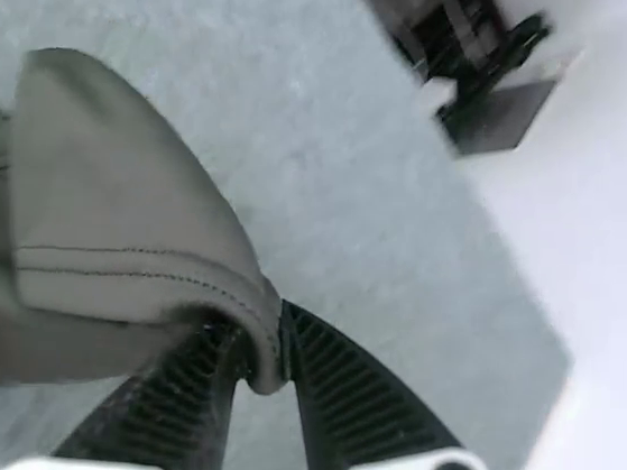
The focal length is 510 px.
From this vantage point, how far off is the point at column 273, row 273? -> around 37.6 cm
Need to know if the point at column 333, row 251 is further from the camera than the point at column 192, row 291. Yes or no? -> yes
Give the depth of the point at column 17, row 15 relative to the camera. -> around 28.8 cm
